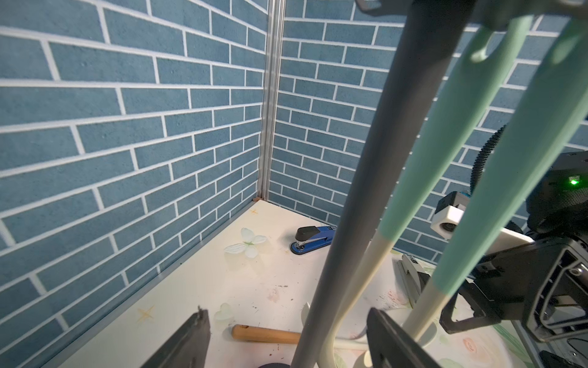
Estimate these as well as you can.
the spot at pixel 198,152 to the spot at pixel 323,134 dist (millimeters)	357
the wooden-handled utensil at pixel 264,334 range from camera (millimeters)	349
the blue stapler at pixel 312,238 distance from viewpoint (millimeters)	549
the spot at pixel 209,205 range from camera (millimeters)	531
